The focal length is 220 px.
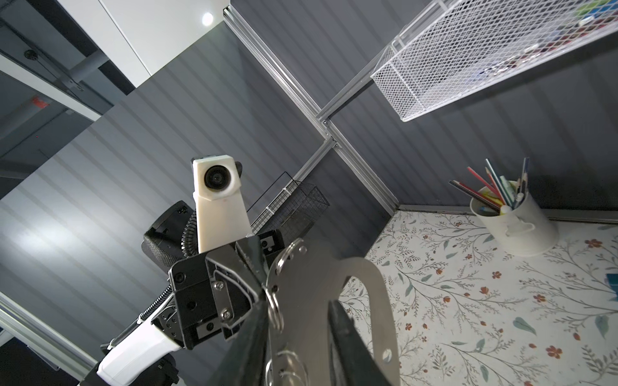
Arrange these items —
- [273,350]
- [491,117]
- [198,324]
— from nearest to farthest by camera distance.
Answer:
[273,350]
[198,324]
[491,117]

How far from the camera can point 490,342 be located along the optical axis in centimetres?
38.3

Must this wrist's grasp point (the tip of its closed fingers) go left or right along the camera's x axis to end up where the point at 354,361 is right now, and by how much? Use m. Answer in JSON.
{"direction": "right", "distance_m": 0.018}

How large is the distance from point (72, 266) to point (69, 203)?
171 millimetres

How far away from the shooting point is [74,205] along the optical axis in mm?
630

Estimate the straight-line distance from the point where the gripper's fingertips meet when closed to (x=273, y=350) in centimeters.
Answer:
2.3

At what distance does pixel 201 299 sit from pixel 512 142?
0.599 meters

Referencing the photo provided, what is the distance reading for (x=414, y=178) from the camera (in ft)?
2.386

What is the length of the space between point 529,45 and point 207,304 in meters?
0.423

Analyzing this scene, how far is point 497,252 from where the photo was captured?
0.475 meters

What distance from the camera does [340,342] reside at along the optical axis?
7.2 cm

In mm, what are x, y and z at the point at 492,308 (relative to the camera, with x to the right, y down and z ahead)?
(373, 217, 414)

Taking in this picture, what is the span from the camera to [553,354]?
32.2cm

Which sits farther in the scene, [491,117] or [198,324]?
[491,117]

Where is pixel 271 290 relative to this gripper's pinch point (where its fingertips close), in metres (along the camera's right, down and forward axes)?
(-0.012, -0.001, 0.017)

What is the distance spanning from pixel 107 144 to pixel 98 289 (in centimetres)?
40.4

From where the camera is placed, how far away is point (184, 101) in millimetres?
722

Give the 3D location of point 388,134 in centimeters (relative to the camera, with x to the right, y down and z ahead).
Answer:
(28.0, -15.5, 66.8)

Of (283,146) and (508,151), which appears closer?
(508,151)

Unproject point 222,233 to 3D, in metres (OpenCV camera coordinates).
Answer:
(-0.067, 0.037, 0.193)

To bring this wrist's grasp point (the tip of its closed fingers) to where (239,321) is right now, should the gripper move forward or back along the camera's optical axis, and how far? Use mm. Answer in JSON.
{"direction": "forward", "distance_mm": 67}

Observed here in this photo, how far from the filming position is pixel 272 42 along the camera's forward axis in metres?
0.744

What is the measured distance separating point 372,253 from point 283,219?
345 mm

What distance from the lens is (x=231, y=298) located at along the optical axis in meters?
0.164

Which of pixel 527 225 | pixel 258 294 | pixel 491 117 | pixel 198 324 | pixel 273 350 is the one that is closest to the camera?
pixel 273 350

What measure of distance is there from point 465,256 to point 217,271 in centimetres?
59.8
